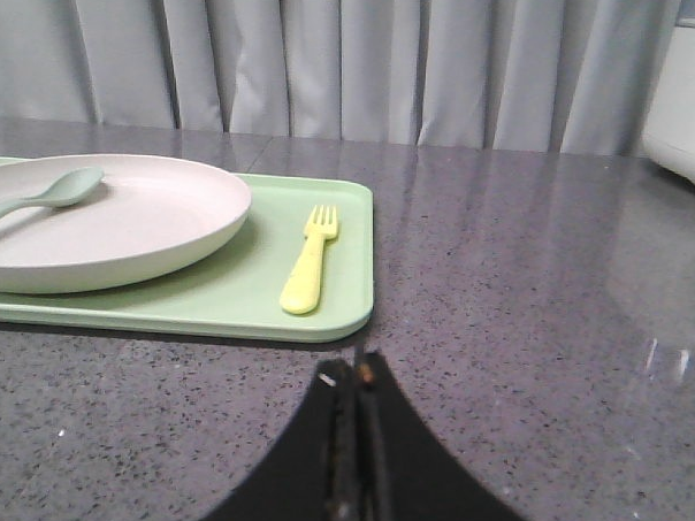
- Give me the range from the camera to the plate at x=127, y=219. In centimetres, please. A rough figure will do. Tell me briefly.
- The plate at x=127, y=219 is at a depth of 44 centimeters.
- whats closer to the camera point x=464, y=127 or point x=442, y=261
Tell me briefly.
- Depth-wise, of point x=464, y=127 and point x=442, y=261, the nearer is point x=442, y=261.
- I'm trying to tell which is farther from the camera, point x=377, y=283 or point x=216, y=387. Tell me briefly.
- When point x=377, y=283 and point x=216, y=387 are compared by camera distance, the farther is point x=377, y=283.
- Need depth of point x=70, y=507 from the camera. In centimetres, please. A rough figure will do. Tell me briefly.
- Point x=70, y=507 is at a depth of 20 centimeters.
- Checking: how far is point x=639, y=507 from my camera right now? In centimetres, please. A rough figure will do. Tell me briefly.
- From where the picture was taken, point x=639, y=507 is about 21 centimeters away.
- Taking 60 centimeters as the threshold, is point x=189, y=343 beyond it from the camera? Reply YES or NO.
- NO
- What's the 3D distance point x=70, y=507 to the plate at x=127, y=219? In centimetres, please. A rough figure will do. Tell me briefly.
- As the crow flies, point x=70, y=507 to the plate at x=127, y=219 is 28 centimeters.
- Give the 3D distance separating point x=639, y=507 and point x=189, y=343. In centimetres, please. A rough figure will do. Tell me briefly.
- The segment joining point x=639, y=507 and point x=189, y=343 has a length of 21 centimeters.
